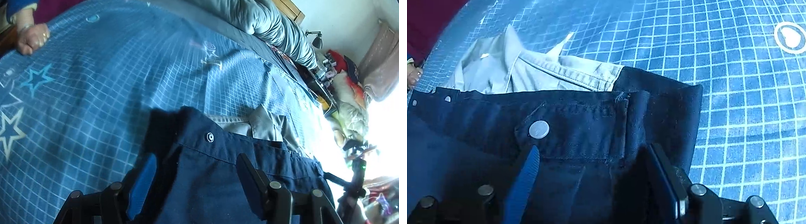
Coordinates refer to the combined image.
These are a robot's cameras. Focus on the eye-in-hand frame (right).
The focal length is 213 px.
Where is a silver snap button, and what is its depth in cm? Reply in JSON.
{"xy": [539, 129], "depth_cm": 14.7}
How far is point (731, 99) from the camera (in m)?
0.116
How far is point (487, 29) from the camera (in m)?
0.366
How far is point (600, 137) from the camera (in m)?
0.128
